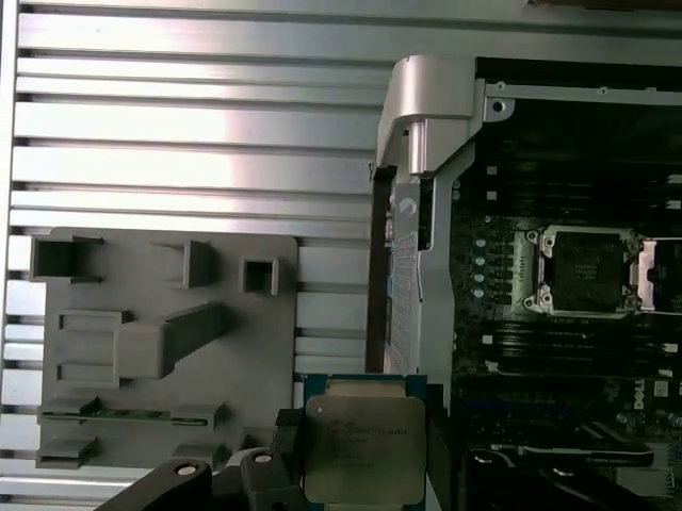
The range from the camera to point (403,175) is 12.1 in.
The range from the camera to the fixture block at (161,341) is 8.9 in.
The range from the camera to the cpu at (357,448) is 5.9 in.
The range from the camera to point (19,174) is 14.7 in.
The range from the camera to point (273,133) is 14.7 in.
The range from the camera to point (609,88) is 8.0 in.
